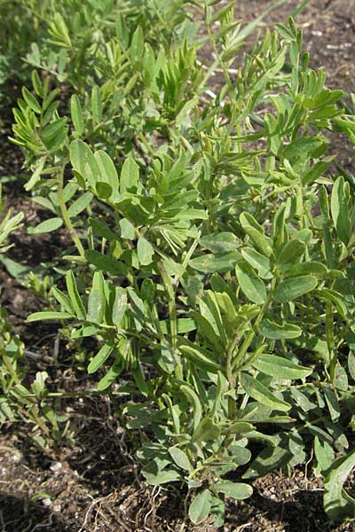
- d(the green leaflet at pixel <340, 210>, the plant stem at pixel <67, 215>): 14 centimeters
- the green leaflet at pixel <340, 210> depth estimate: 46 centimeters
- length estimate for the green leaflet at pixel <340, 210>: 3 centimeters
